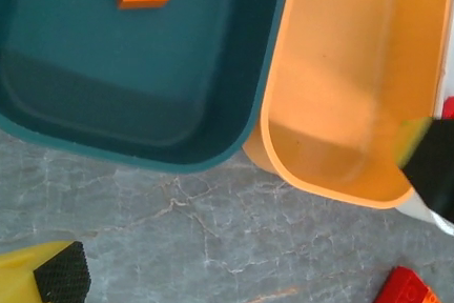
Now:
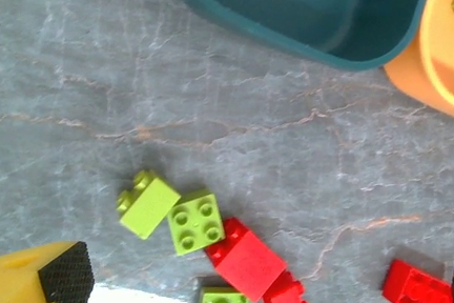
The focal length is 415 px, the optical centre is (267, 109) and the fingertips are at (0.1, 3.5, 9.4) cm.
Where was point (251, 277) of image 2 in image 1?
out of view
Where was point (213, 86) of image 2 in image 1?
[55, 193]
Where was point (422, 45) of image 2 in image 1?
[263, 135]
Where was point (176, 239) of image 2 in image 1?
out of view
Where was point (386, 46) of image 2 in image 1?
[229, 140]
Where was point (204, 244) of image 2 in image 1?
out of view
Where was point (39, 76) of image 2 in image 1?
out of view
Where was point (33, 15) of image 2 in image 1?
out of view
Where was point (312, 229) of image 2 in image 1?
out of view
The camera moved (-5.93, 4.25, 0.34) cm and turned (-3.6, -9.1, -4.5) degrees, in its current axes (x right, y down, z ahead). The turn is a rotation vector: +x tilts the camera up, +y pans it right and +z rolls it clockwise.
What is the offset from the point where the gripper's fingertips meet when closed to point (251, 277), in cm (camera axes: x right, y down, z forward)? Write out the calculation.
Same point in image 1: out of view, so can't triangulate
Estimated depth ≈ 26.0 cm
Right of the camera = (x - centre x) · depth / focal length = (251 - 267) · 26.0 / 415 = -1.0 cm
Down from the camera = (y - centre y) · depth / focal length = (277 - 109) · 26.0 / 415 = 10.5 cm
Offset = (right, down, depth) - fingertips = (-1.0, 10.5, 26.0) - (0.1, 3.5, 9.4) = (-1.1, 7.0, 16.6) cm
Between the fingers? no
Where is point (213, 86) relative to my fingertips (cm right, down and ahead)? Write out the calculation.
Same point in image 1: (55, 193)
Lens distortion: small
With the camera's turn undone = (55, 193) rotated by (3.6, 9.1, 4.5) degrees = (130, 149)
Parallax in x = 130 - 213 = -83 px
Pixels from centre = 130 - 267 = -137 px
Depth = (focal length · move right - pixels from centre · move ahead) / parallax = (415 · (-5.93) - (-137) · 0.34) / (-83) = (-2460.95 - (-46.58)) / (-83) = -2414.37 / (-83) = 29.1 cm
Right of the camera = (x - centre x) · depth / focal length = (213 - 267) · 29.1 / 415 = -3.8 cm
Down from the camera = (y - centre y) · depth / focal length = (86 - 109) · 29.1 / 415 = -1.6 cm
Offset = (right, down, depth) - fingertips = (-3.8, -1.6, 29.1) - (0.1, 3.5, 9.4) = (-3.9, -5.1, 19.7) cm
Between the fingers? no
